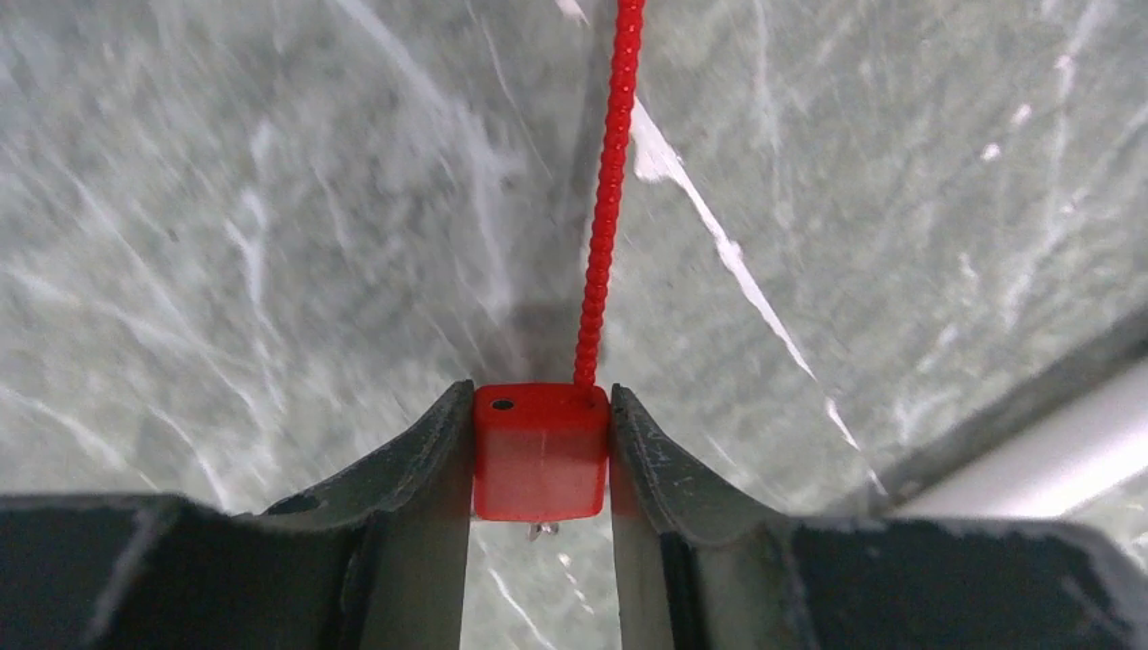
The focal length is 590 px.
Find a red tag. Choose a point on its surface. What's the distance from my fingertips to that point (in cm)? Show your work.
Where the fingertips would meet: at (548, 397), depth: about 14.9 cm
Red tag: at (539, 420), depth: about 13.3 cm
Forward = object depth - fingertip depth = 13.3 - 14.9 = -1.6 cm
Right of the fingertips: about -0.1 cm
Down from the fingertips: about 0.3 cm
Total distance = sqrt(forward^2 + right^2 + down^2) = sqrt((-1.6)^2 + (-0.1)^2 + 0.3^2) = 1.6 cm
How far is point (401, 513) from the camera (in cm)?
7.4
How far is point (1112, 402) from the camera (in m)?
0.18
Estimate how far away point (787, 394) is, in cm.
17.9
